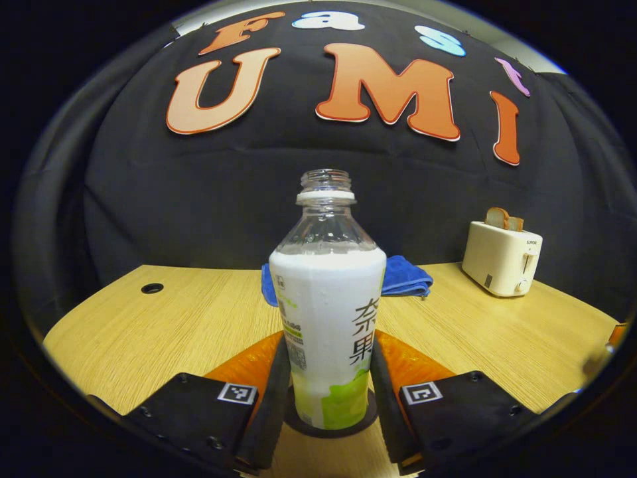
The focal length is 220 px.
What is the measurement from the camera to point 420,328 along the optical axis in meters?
0.282

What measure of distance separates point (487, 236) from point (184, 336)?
663 millimetres

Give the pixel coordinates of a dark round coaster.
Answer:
(302,424)

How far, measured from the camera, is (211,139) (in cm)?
40.5

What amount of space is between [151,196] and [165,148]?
5.91 inches

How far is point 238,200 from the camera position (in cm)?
46.2

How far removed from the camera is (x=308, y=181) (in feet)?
0.314

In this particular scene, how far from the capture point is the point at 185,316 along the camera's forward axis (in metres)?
0.290

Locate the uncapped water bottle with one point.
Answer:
(328,318)

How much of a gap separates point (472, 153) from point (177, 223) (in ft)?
2.711

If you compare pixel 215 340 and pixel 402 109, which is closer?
pixel 215 340

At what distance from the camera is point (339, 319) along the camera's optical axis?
0.276ft

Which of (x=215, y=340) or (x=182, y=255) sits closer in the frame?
(x=215, y=340)

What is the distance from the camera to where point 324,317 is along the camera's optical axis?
8.4cm

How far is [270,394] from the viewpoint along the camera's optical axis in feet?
0.207

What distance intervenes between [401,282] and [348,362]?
0.357m

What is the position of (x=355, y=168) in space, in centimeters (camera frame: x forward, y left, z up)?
(44.9, -8.1, 18.0)

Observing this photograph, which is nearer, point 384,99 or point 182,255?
point 384,99

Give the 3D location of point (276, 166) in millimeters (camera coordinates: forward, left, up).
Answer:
(440, 95, 181)
